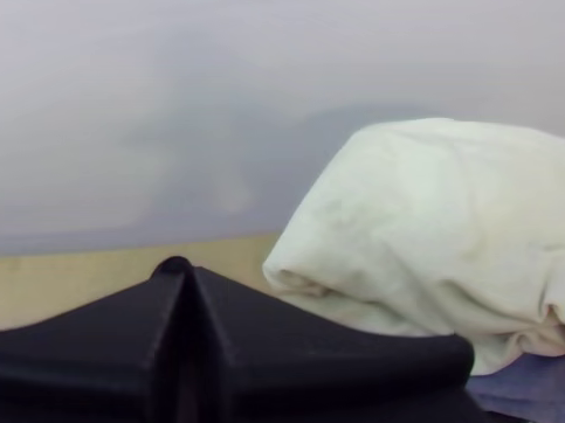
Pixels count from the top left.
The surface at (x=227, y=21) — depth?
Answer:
I'd estimate 13.1 in.
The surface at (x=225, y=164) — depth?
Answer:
I'd estimate 17.8 in.
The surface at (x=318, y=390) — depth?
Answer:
I'd estimate 1.6 in.
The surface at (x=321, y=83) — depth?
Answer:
I'd estimate 15.9 in.
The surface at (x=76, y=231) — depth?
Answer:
I'd estimate 18.9 in.
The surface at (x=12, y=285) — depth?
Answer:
I'd estimate 14.3 in.
